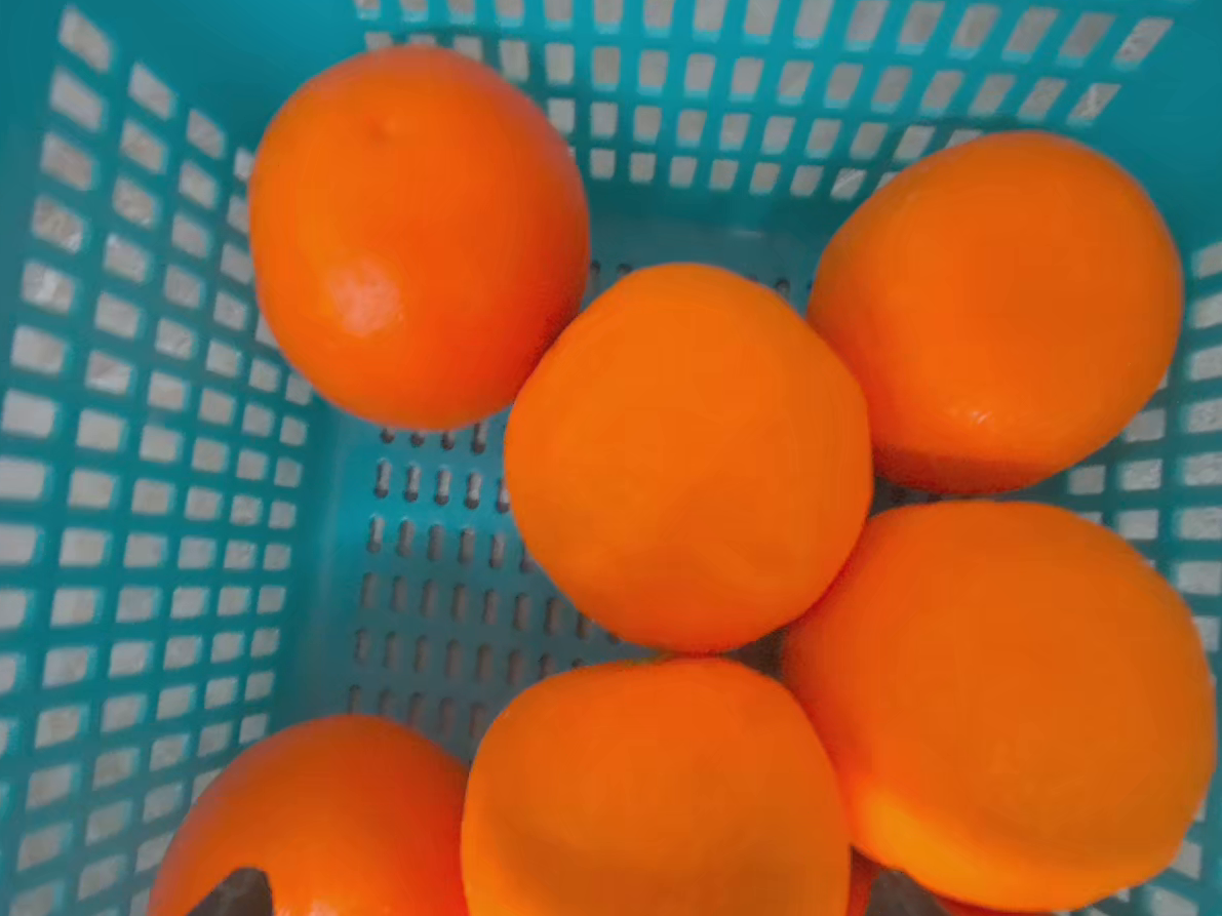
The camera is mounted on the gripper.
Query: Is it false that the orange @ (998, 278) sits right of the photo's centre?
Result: no
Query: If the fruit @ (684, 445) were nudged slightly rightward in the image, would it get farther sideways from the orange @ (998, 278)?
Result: no
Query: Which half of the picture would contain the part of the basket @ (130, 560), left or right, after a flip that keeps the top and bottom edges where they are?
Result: right
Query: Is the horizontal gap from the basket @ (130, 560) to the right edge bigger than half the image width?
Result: yes
